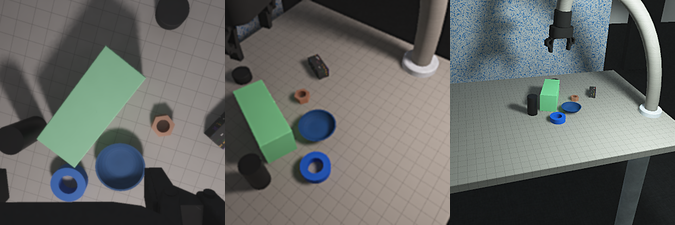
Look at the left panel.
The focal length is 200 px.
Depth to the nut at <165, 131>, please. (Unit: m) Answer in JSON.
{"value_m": 0.315}
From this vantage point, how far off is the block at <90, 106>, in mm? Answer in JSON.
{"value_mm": 258}
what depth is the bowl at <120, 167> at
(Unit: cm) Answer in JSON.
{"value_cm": 34.0}
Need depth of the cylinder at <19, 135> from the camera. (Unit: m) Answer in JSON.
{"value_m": 0.271}
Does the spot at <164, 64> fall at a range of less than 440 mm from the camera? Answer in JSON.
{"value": true}
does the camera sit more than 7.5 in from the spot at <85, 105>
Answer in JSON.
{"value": true}
